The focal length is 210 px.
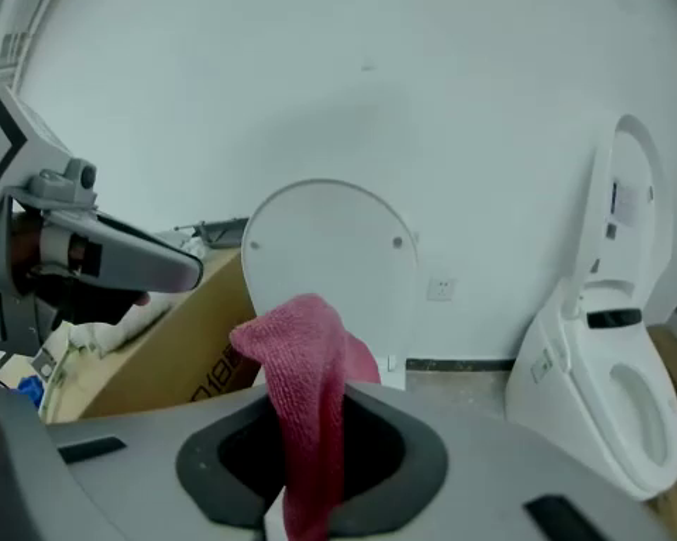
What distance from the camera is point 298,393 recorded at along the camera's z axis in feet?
0.229

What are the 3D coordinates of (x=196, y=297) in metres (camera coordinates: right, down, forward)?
(-0.322, 0.062, 0.422)

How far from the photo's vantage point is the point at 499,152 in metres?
0.438

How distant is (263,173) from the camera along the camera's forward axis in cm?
56.7

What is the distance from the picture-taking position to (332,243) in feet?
1.258

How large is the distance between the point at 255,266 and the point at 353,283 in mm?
210

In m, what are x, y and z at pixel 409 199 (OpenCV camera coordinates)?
(0.192, -0.190, 0.551)

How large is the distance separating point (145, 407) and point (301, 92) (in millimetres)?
787

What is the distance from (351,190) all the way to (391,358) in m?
0.387

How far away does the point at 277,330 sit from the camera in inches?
3.15

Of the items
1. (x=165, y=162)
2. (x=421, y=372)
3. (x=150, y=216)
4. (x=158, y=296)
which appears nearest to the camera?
(x=158, y=296)

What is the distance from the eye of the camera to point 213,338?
0.471 metres

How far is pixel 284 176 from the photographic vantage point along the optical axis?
0.566m

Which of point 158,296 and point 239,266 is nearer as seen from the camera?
point 158,296

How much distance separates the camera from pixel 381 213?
0.344 meters

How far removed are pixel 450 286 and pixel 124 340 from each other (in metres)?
0.857

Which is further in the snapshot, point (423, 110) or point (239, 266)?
point (239, 266)

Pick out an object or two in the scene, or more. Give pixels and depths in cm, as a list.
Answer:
- cloth [306, 399]: 7.0 cm
- lid [325, 261]: 40.3 cm
